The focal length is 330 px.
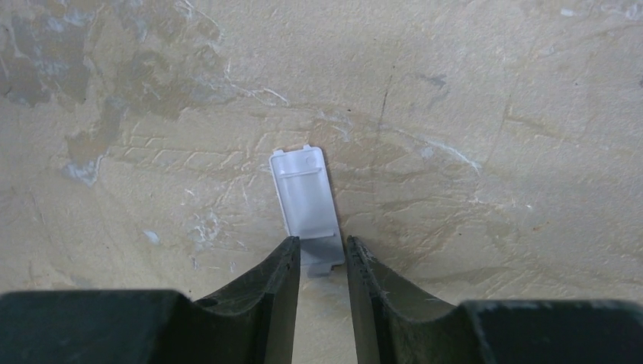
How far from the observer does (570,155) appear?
0.125 m

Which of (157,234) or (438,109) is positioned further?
(157,234)

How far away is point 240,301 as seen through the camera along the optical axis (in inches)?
2.92

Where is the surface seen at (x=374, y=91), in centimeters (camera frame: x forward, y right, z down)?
(13.1, 2.1, -3.6)

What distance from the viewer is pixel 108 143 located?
161 millimetres

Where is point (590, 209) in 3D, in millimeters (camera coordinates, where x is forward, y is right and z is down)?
(129, 108, 11)

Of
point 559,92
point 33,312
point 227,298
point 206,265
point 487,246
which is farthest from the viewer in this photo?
point 206,265

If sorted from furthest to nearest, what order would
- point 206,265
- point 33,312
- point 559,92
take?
point 206,265 > point 559,92 > point 33,312

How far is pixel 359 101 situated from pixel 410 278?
0.275 feet

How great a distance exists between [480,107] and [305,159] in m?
0.073

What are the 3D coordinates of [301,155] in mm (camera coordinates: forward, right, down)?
(143, -8, -11)

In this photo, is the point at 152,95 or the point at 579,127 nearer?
the point at 579,127

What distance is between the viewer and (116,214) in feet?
0.564

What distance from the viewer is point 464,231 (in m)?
0.141

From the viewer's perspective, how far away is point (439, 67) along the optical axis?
12.5 cm

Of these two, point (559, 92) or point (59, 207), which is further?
point (59, 207)

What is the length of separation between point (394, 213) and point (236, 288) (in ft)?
0.268

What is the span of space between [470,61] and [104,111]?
161mm

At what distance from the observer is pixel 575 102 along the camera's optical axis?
0.119m

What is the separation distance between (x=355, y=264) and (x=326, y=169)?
48 mm

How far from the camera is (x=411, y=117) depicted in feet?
0.432

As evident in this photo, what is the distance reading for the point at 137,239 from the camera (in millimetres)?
174

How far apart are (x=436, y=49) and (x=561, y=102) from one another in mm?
50
